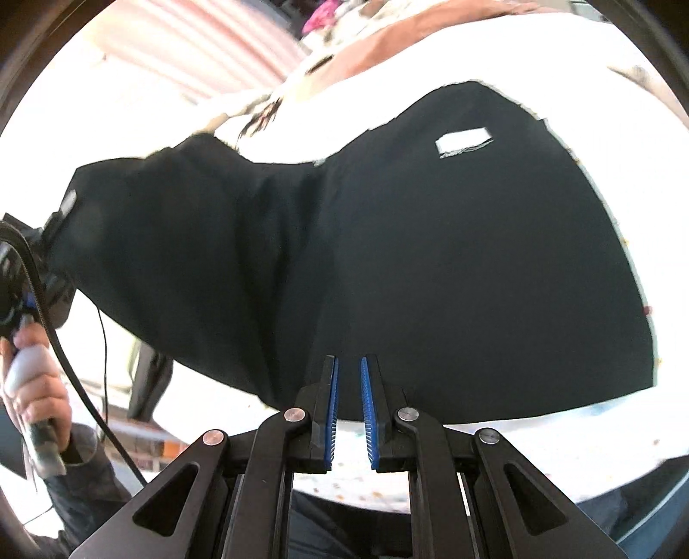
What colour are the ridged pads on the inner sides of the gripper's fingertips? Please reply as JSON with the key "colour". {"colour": "blue"}
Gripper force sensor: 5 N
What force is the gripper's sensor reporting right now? The gripper's force sensor reads 5 N.
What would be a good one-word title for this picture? Laundry
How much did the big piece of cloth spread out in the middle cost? The photo can't tell me what the cloth cost.
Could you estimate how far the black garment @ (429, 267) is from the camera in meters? Around 0.157 meters.
